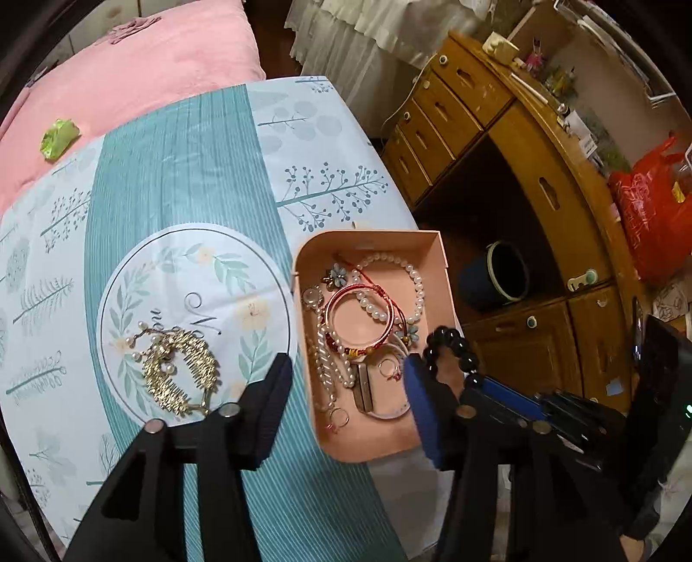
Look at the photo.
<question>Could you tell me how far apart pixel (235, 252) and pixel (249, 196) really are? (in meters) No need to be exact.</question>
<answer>0.06 meters</answer>
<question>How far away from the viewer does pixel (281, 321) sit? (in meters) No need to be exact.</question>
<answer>0.22 meters</answer>
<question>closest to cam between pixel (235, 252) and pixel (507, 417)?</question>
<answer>pixel (507, 417)</answer>
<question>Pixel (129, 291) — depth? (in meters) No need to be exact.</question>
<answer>0.19 meters</answer>
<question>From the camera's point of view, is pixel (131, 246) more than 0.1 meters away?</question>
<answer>yes</answer>
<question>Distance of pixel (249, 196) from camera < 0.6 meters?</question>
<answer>yes</answer>
